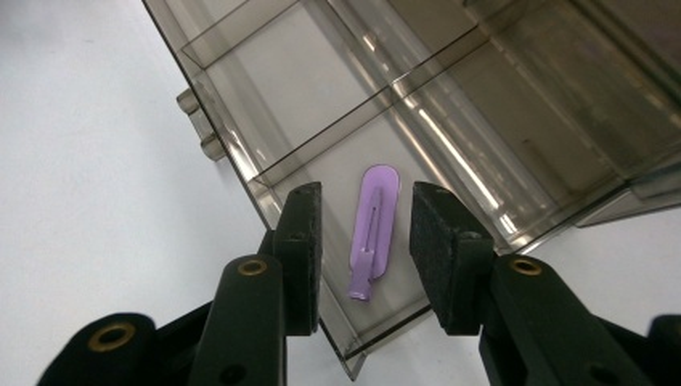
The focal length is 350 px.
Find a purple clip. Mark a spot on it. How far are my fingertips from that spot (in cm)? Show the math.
Where the fingertips would meet: at (367, 213), depth ≈ 11.2 cm
Purple clip: at (375, 219), depth ≈ 13.8 cm
Forward = object depth - fingertip depth = 13.8 - 11.2 = 2.6 cm
Right of the fingertips ≈ 0.5 cm
Down from the fingertips ≈ 0.4 cm
Total distance = √(forward² + right² + down²) = √(2.6² + 0.5² + 0.4²) = 2.7 cm
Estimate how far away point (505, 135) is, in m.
0.138
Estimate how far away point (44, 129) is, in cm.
18.1
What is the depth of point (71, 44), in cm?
18.9
